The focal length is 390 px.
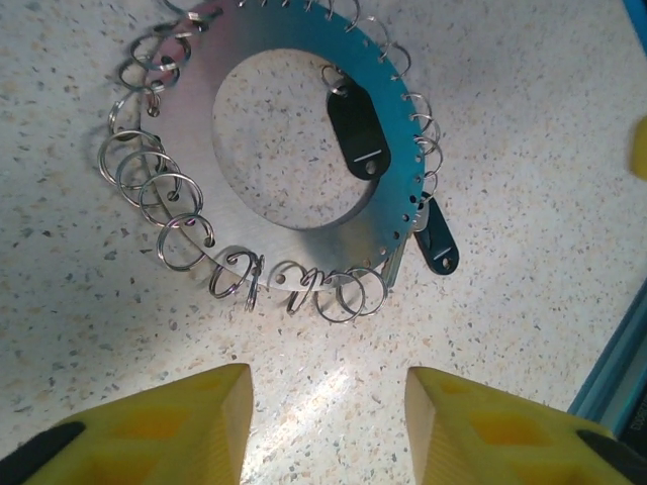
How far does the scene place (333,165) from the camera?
19.3 centimetres

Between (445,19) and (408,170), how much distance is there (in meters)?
0.11

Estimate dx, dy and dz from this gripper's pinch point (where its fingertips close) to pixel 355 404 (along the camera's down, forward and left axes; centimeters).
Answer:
(4.1, 8.9, -1.4)

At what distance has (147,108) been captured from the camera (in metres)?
0.15

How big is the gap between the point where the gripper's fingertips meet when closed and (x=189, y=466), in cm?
4.2

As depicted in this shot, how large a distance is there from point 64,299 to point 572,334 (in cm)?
29.2

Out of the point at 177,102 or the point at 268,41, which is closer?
the point at 177,102

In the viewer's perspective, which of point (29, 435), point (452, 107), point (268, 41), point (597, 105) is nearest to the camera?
point (29, 435)

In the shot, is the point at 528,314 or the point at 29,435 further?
the point at 528,314

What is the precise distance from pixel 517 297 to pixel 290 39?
0.20 m

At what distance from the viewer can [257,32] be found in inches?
7.14

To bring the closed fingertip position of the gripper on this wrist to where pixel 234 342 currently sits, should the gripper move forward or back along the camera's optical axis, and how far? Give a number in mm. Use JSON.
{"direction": "forward", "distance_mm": 67}

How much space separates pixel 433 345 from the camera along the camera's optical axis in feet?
0.68

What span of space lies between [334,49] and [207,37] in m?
0.06

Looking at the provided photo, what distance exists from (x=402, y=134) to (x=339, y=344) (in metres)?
0.11

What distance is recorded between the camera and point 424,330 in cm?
20.6

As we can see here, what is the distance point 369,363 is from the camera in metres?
0.19

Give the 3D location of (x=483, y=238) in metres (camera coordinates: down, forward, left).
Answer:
(-0.002, 0.236, -0.096)

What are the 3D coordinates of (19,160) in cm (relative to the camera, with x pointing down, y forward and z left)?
(-2.8, 13.4, 10.4)

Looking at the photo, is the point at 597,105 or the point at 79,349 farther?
the point at 597,105

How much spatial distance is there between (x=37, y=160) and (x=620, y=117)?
0.41 metres

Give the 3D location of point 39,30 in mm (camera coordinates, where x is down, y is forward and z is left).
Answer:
(-77, 142, 103)

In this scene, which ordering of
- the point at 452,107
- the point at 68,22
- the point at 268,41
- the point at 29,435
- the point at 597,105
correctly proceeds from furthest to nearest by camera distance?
1. the point at 597,105
2. the point at 452,107
3. the point at 268,41
4. the point at 68,22
5. the point at 29,435

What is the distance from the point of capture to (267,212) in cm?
17.4

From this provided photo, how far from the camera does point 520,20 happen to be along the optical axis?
0.931 feet

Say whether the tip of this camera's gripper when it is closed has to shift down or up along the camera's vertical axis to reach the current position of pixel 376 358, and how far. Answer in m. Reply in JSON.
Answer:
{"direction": "down", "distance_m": 0.022}

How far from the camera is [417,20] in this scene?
0.767 ft
